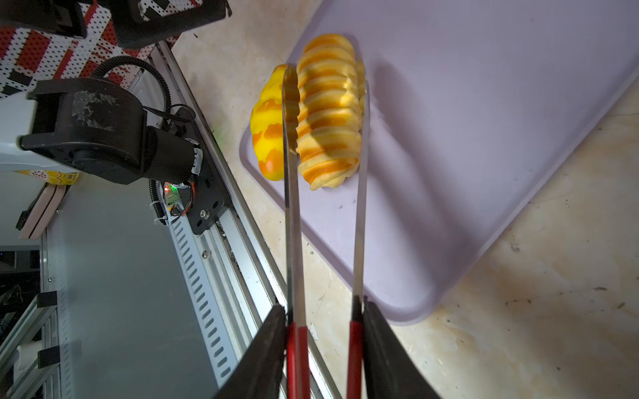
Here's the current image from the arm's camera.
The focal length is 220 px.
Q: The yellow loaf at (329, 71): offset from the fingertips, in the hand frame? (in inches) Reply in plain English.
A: 0.3 inches right, 3.5 inches up and 6.7 inches forward in the hand's frame.
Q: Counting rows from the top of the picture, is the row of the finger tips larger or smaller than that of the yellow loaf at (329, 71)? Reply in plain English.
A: The row number is larger for the finger tips.
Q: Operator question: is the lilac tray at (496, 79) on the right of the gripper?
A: yes
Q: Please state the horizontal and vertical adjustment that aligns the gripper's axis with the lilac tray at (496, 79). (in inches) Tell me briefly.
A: Move the gripper 5.5 inches right and 3.3 inches up.
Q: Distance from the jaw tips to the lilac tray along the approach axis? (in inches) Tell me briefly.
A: 5.3 inches from the fingertips.
